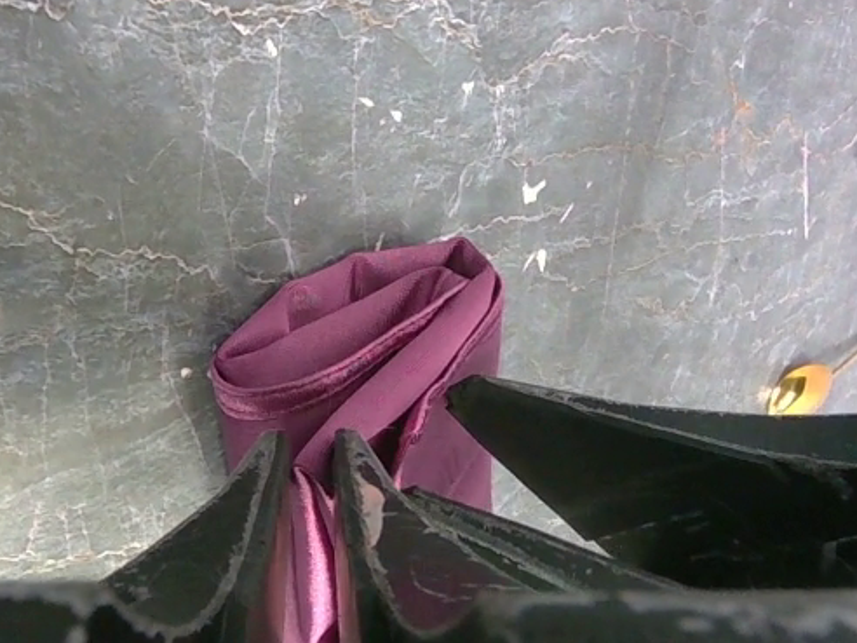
<question>Say the gold spoon seen at (802, 389) is blown rightward. Does it drift toward the middle or the edge of the image?</question>
<answer>the edge</answer>
<question>Splitting the image down the middle, would the right piece hold more or less of the gold spoon seen at (802, 389) than the left piece?</question>
<answer>more</answer>
